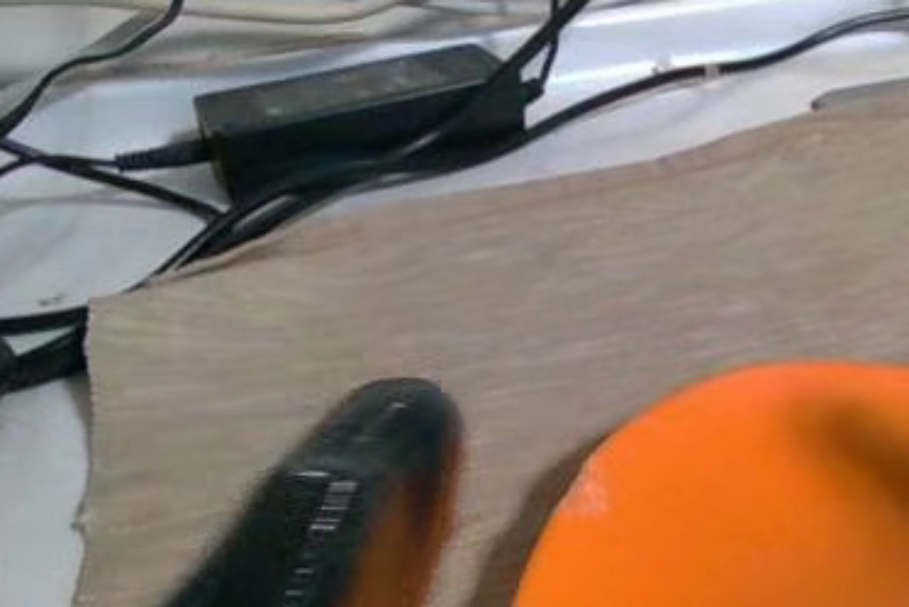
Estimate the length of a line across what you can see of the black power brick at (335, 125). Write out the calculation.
Physical span ≈ 14.0 cm
Edge pixels: (207, 151), (527, 87)
Span in pixels = √((527 − 207)² + (151 − 87)²) = 326 px
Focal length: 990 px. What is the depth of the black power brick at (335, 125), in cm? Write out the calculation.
Depth = focal length × physical span / span in pixels = 990 × 14.0 / 326 = 42.5 cm
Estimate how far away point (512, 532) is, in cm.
23.8
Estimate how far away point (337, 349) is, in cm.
30.8
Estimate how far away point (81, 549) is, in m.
0.25
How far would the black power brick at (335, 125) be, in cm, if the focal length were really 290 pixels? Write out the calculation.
Depth = focal length × physical span / span in pixels = 290 × 14.0 / 326 = 12.5 cm
